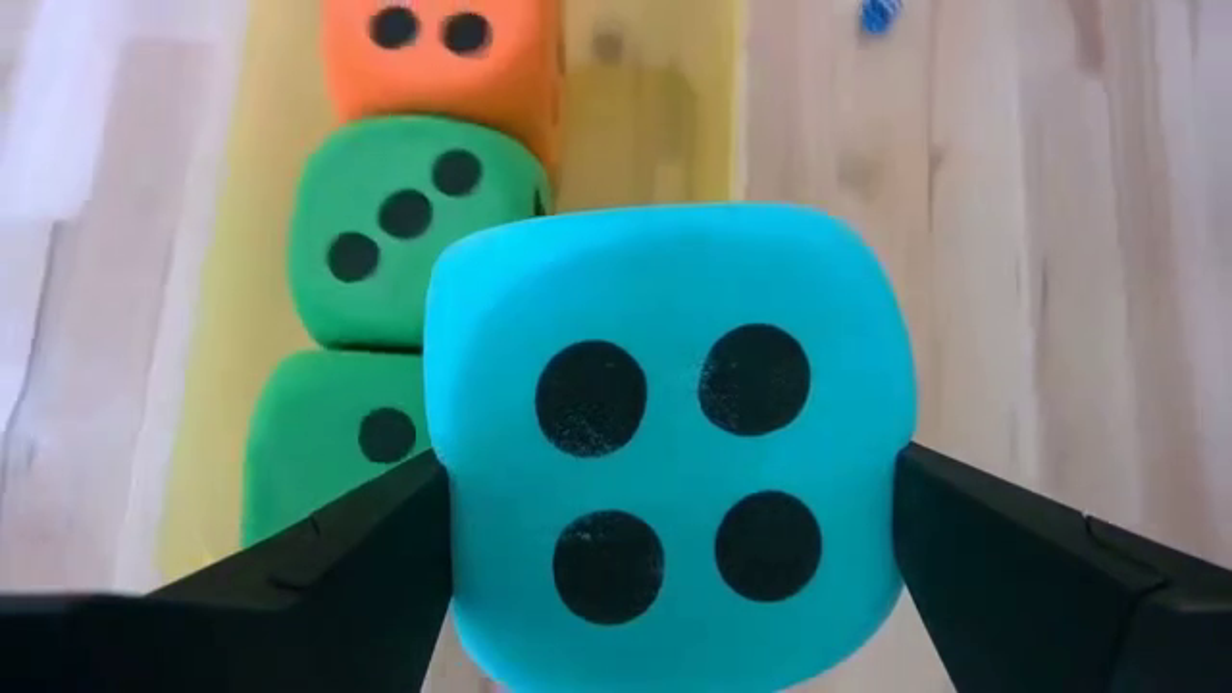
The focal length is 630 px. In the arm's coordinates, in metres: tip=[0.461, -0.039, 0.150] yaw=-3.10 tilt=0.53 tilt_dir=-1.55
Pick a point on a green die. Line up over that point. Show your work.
Green die: pixel (339, 426)
Spot straight below the gripper: (679, 460)
Gap right in the image: about -0.093 m
Gap up in the image: about 0.011 m
Image right, in the arm's axes = (cos(yaw), sin(yaw)) = (cos(-3.10), sin(-3.10)) = (-0.999, -0.042)
Image up, in the arm's axes = (-sin(yaw), cos(yaw)) = (0.042, -0.999)
Move = gap right * image right + gap up * image up = -0.093 * (-0.999, -0.042) + 0.011 * (0.042, -0.999) = (0.093, -0.007) m
Target = tip + move = (0.461, -0.039) + (0.093, -0.007) = (0.554, -0.046) m
Distance to move = sqrt(0.093^2 + (-0.007)^2) = 0.093 m
Lined up already (within 0.02 m)? 0.093 >= 0.02, so no
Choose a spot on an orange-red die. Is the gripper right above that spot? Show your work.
Orange-red die: pixel (455, 58)
Spot straight below the gripper: (679, 460)
Gap right in the image: about -0.065 m
Gap up in the image: about 0.134 m
Image right, in the arm's axes = (cos(yaw), sin(yaw)) = (cos(-3.10), sin(-3.10)) = (-0.999, -0.042)
Image up, in the arm's axes = (-sin(yaw), cos(yaw)) = (0.042, -0.999)
Move = gap right * image right + gap up * image up = -0.065 * (-0.999, -0.042) + 0.134 * (0.042, -0.999) = (0.071, -0.131) m
Target = tip + move = (0.461, -0.039) + (0.071, -0.131) = (0.532, -0.170) m
Distance to move = sqrt(0.071^2 + (-0.131)^2) = 0.149 m
Lined up (within 0.02 m)? 0.149 >= 0.02, so no
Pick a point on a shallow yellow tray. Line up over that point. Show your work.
Shallow yellow tray: pixel (651, 47)
Spot straight below the gripper: (679, 460)
Gap right in the image: about 0.005 m (measured parallel to the ground, though from here the point appears left of the landing spot)
Gap up in the image: about 0.200 m
Image right, in the arm's axes = (cos(yaw), sin(yaw)) = (cos(-3.10), sin(-3.10)) = (-0.999, -0.042)
Image up, in the arm's axes = (-sin(yaw), cos(yaw)) = (0.042, -0.999)
Move = gap right * image right + gap up * image up = 0.005 * (-0.999, -0.042) + 0.200 * (0.042, -0.999) = (0.003, -0.200) m
Target = tip + move = (0.461, -0.039) + (0.003, -0.200) = (0.464, -0.239) m
Distance to move = sqrt(0.003^2 + (-0.200)^2) = 0.200 m
Lined up already (within 0.02 m)? 0.200 >= 0.02, so no
